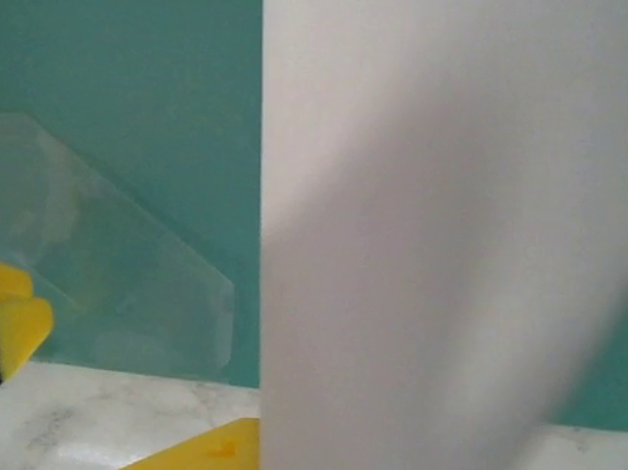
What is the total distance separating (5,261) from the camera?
14.56 inches

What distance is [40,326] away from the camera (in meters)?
0.260

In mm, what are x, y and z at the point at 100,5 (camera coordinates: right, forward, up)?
(-136, 358, 146)

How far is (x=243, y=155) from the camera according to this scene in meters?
0.347

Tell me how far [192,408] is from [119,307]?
7.7 cm

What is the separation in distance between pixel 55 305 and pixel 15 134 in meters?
0.116

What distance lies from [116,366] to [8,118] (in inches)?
7.02

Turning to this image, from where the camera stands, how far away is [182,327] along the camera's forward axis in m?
0.354

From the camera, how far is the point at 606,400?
0.323 metres

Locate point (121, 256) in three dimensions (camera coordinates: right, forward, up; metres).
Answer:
(-0.121, 0.358, -0.014)

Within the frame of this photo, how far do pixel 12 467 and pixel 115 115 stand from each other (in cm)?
24.3

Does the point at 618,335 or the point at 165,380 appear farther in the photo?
the point at 165,380

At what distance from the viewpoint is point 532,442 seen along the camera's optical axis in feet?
1.082

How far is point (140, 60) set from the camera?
0.355m

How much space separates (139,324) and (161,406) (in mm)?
53

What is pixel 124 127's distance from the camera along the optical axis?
0.357 m

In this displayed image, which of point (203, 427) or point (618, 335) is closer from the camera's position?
point (618, 335)

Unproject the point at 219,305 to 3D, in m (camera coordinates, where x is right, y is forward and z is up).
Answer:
(-0.057, 0.350, -0.043)

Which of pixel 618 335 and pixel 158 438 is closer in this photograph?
pixel 618 335

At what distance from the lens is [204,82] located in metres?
0.350

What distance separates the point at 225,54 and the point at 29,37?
0.136 metres
